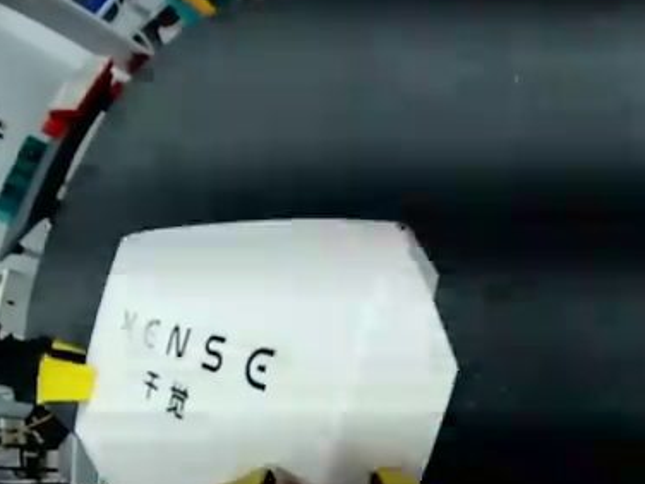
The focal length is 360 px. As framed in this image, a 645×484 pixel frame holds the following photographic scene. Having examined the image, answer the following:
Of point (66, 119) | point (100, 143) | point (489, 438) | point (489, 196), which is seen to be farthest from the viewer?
point (66, 119)

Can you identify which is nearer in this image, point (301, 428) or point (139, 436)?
point (301, 428)

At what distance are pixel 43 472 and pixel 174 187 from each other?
269.9cm

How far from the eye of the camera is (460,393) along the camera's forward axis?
0.389 feet

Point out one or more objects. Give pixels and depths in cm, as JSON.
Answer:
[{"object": "box", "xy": [277, 354], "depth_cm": 12.8}]

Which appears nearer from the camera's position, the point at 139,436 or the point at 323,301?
the point at 323,301

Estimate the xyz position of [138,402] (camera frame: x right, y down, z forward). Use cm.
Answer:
(-10.1, 8.2, 16.2)

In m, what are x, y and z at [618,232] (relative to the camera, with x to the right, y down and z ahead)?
(0.119, -0.013, 0.111)

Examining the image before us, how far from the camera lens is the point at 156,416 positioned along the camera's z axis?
0.494ft

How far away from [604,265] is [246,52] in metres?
0.383

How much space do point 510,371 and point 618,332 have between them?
4.7cm

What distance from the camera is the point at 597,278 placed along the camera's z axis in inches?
4.30

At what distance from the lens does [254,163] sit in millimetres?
246

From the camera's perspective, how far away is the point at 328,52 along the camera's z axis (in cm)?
26.8

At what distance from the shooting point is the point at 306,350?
0.123 meters

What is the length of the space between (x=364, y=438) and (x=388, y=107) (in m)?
0.178

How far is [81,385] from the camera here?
0.190 meters

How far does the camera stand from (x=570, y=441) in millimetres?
89
